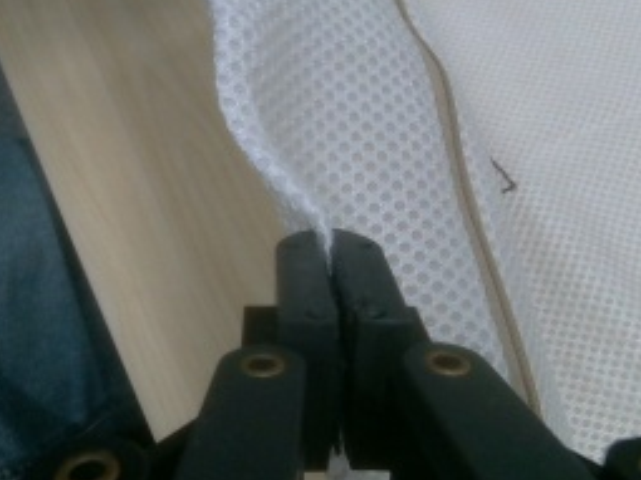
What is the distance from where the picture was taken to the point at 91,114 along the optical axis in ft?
0.844

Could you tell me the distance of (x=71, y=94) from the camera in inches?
10.35

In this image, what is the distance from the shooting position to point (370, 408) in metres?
0.080

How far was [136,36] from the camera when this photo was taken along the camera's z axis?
0.277 m

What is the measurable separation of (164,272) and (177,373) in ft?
0.141

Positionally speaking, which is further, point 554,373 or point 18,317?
point 18,317

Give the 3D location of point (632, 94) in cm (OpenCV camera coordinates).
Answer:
(14.4, -6.8, 26.5)

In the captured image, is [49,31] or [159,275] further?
[49,31]

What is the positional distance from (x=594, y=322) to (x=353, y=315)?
0.174 m

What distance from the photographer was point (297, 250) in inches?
3.93

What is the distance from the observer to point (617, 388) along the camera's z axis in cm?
21.1

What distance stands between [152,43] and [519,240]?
201mm

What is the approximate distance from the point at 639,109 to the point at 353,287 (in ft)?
0.769

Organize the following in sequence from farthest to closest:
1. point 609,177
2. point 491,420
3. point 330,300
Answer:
1. point 609,177
2. point 330,300
3. point 491,420

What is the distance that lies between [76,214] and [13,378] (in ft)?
0.330

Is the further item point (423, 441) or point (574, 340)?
point (574, 340)

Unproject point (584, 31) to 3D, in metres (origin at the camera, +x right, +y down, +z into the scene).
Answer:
(0.129, -0.103, 0.280)

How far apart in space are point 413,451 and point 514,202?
0.638 ft

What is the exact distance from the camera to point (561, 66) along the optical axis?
0.891 feet

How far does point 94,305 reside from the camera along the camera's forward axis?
11.39 inches

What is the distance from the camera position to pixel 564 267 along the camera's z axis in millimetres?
231

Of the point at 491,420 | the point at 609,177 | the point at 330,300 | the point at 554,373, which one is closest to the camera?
the point at 491,420

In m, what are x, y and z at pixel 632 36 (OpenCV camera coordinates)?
(0.151, -0.100, 0.279)
